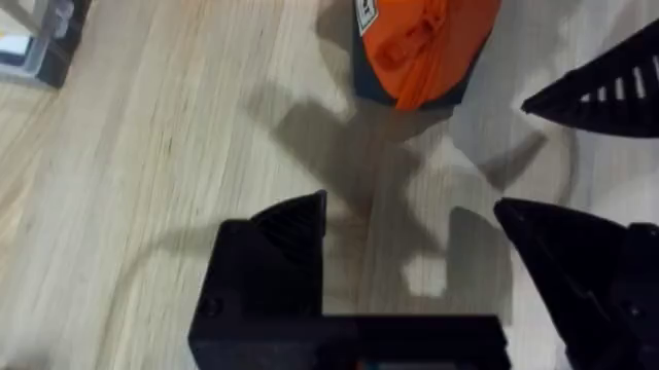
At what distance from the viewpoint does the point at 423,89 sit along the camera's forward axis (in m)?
0.230

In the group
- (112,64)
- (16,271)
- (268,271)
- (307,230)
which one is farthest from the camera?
(112,64)

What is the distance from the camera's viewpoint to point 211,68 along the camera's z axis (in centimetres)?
27.1

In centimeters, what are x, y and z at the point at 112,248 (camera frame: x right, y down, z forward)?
(-13.9, 3.8, 24.3)

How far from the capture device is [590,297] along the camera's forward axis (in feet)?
0.471

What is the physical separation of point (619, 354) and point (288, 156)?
200 millimetres

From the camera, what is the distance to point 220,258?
14.7 centimetres

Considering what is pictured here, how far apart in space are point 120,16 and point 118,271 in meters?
0.183

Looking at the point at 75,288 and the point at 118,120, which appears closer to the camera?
the point at 75,288

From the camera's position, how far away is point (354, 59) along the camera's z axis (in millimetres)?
272

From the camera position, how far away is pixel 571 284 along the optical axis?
153 mm

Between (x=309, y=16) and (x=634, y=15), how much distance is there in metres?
0.263

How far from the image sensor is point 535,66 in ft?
0.946

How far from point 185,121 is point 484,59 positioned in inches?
8.92

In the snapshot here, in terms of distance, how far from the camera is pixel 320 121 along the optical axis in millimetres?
268

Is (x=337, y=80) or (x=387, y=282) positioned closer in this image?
(x=387, y=282)

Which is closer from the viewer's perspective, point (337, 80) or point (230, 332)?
point (230, 332)

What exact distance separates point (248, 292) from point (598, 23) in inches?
13.46

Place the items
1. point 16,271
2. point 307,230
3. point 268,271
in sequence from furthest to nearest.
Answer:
1. point 16,271
2. point 307,230
3. point 268,271

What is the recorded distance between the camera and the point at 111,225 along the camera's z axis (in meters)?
0.246

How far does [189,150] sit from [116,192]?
0.055 metres

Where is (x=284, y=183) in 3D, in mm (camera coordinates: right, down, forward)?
(-29, -4, 258)

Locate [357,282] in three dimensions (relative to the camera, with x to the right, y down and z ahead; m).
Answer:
(0.021, 0.062, 0.248)
